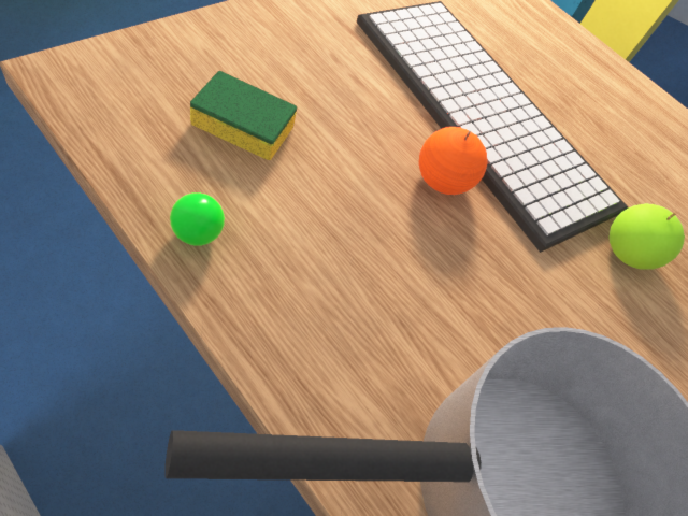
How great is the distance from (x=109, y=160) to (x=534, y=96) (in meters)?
0.492

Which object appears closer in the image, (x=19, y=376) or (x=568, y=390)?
(x=568, y=390)

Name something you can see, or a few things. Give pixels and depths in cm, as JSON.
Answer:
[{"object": "sponge", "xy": [243, 115], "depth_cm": 49.6}, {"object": "keyboard", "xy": [501, 119], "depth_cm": 59.7}, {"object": "ball", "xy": [197, 218], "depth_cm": 41.5}]

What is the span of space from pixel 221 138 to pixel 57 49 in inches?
7.47

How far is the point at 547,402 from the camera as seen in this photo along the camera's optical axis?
0.438 m

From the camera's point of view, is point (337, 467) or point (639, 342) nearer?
point (337, 467)

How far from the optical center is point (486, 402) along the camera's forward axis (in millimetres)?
426

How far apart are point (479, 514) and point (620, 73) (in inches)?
25.67

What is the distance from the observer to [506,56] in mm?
690

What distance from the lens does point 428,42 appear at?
25.17 inches

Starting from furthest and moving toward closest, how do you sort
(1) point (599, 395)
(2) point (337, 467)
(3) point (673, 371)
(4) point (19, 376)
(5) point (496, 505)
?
(4) point (19, 376) > (3) point (673, 371) > (1) point (599, 395) > (5) point (496, 505) > (2) point (337, 467)

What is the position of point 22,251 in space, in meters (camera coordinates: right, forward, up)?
(-0.825, 1.373, 0.018)

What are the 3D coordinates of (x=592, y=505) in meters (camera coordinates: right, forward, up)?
(0.187, 0.402, -0.186)

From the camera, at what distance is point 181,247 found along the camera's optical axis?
0.443 metres

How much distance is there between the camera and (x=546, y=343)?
0.383 m

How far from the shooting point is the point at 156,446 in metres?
1.203

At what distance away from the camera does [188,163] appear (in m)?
0.490
